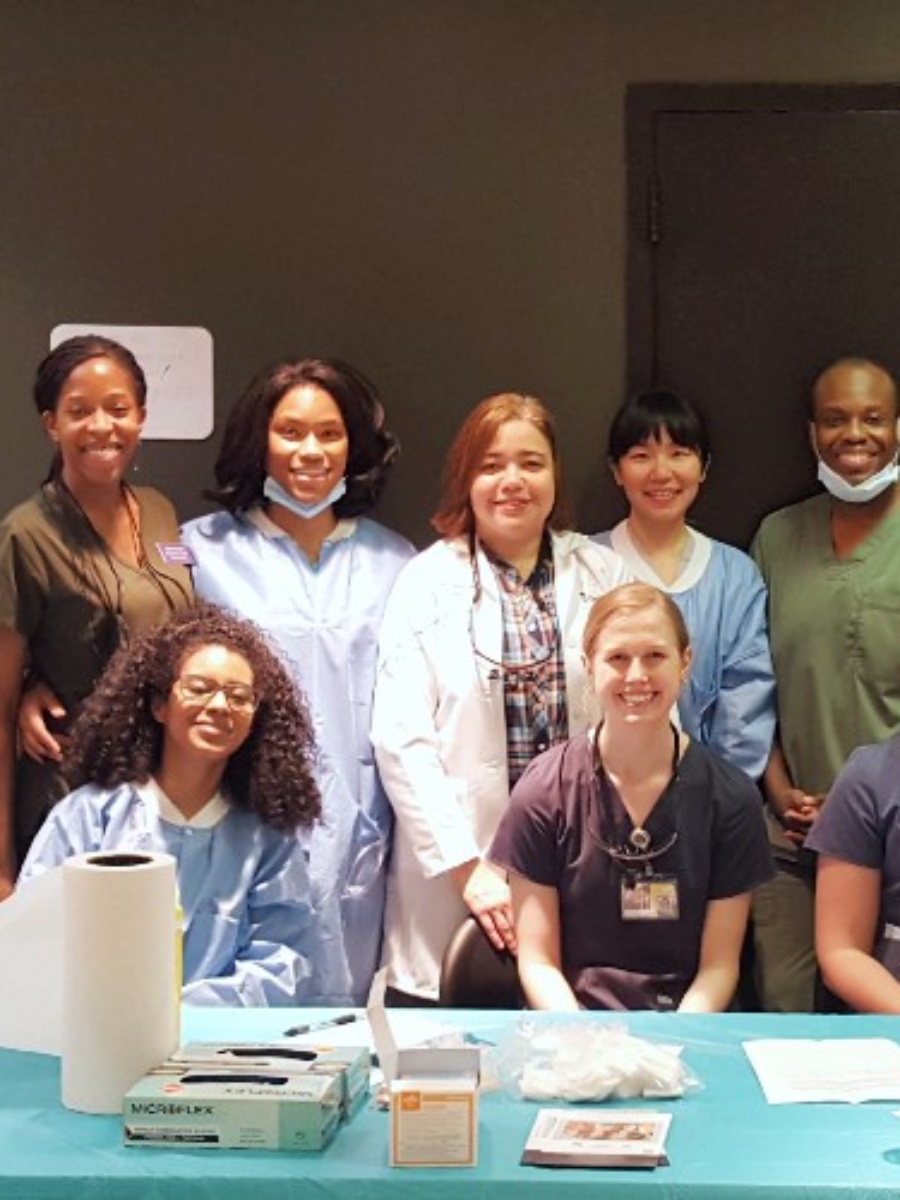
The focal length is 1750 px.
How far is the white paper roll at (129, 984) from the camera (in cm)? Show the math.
Edge pixels: (124, 852), (119, 1114)
True size ≈ 29.3 cm
Size in the image = sqrt((124 - 119)^2 + (1114 - 852)^2) = 262 px
Distance = focal length * true size / size in the image = 1750 * 29.3 / 262 = 195.7 cm
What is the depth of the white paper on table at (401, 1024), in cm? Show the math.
Edge pixels: (287, 1038), (470, 1032)
True size ≈ 23.1 cm
Size in the image = sqrt((470 - 287)^2 + (1038 - 1032)^2) = 183 px
Distance = focal length * true size / size in the image = 1750 * 23.1 / 183 = 220.9 cm
